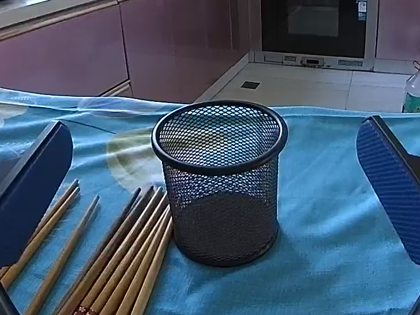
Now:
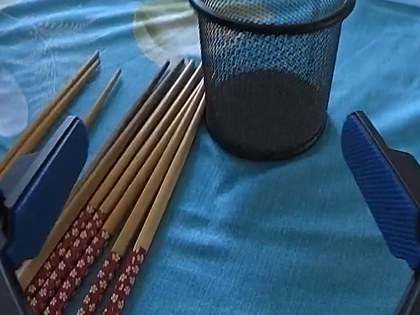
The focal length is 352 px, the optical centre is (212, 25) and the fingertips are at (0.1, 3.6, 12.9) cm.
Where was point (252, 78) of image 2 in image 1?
[210, 201]
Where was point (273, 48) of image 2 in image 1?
[224, 181]
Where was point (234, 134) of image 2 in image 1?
[199, 247]
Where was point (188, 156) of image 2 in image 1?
[161, 266]
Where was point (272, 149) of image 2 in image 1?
[231, 257]
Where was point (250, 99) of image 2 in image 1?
[210, 218]
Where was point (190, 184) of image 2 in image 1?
[164, 288]
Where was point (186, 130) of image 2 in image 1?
[158, 246]
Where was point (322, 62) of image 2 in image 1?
[266, 187]
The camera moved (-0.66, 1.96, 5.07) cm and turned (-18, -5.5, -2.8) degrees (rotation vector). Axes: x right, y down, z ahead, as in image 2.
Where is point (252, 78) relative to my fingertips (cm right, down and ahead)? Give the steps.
In image 1: (210, 201)
Lens distortion: too large to triangulate
Depth ≈ 17.2 cm
Right of the camera = (x - centre x) × depth / focal length = (252 - 212) × 17.2 / 352 = 2.0 cm
Down from the camera = (y - centre y) × depth / focal length = (78 - 25) × 17.2 / 352 = 2.6 cm
From the fingertips = (right, down, depth) - fingertips = (2.0, 2.6, 17.2) - (0.1, 3.6, 12.9) = (1.9, -1.0, 4.3) cm
Between the fingers? no
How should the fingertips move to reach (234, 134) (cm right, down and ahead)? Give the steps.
In image 1: (199, 247)
Lens distortion: too large to triangulate
Depth ≈ 20.1 cm
Right of the camera ≈ 1.3 cm
Down from the camera ≈ 6.4 cm
From the fingertips = (right, down, depth) - fingertips = (1.3, 6.4, 20.1) - (0.1, 3.6, 12.9) = (1.2, 2.8, 7.2) cm
Between the fingers? no
